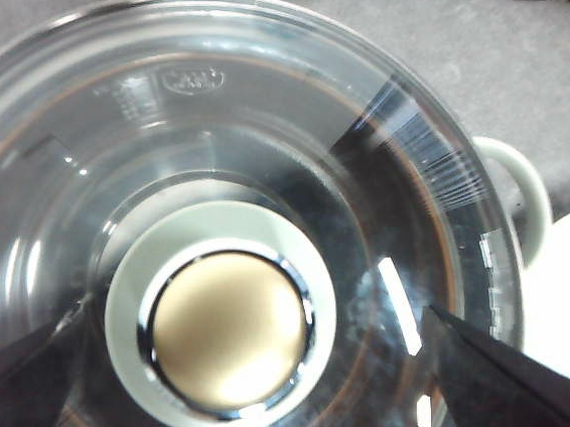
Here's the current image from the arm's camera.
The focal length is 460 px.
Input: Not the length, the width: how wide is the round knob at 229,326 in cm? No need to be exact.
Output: 4 cm wide.
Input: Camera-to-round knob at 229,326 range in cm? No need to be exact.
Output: Approximately 12 cm.
